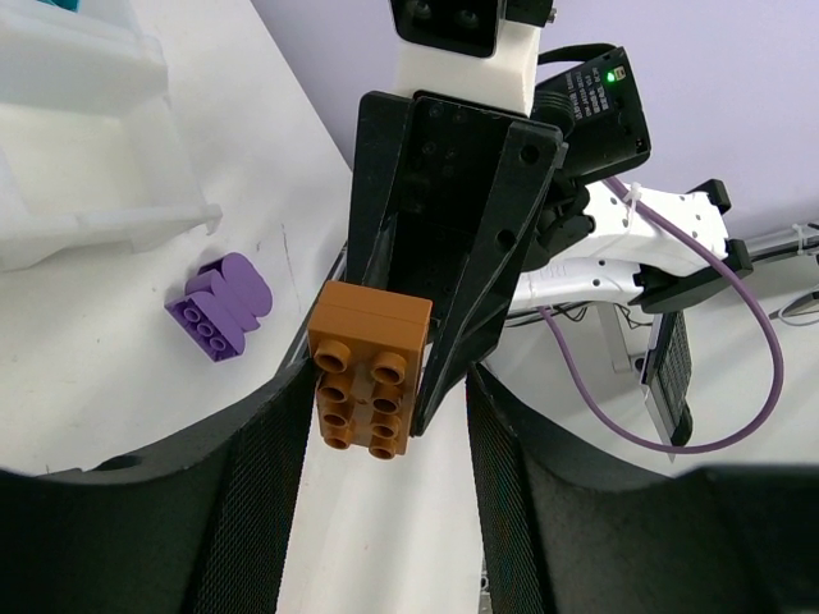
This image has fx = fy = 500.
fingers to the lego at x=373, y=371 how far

0.5 inches

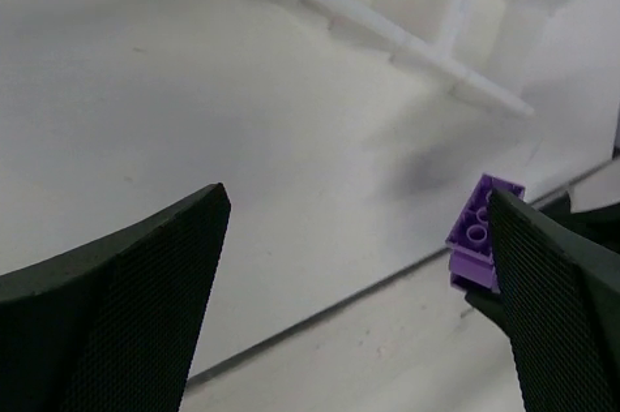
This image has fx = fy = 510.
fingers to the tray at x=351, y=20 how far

6.5 inches

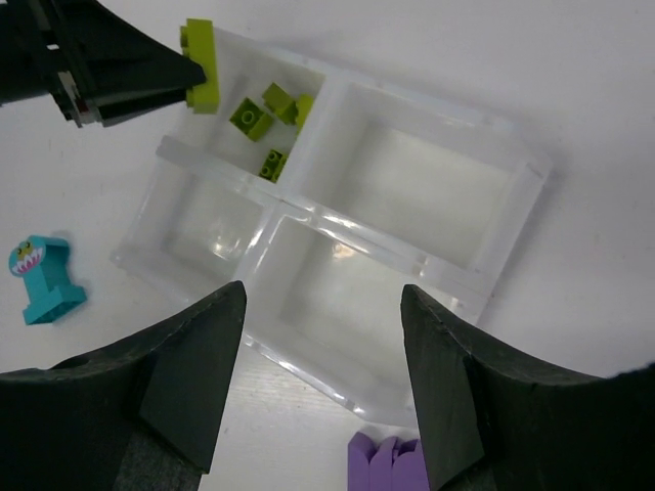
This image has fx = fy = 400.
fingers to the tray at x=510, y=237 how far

8.7 inches

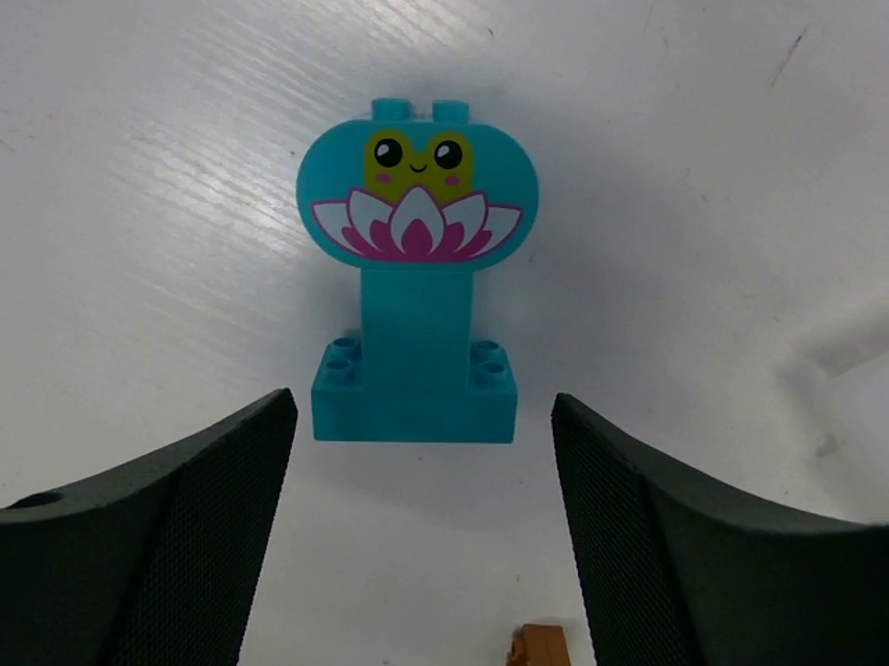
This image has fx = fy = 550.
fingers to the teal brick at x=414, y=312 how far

1.0 inches

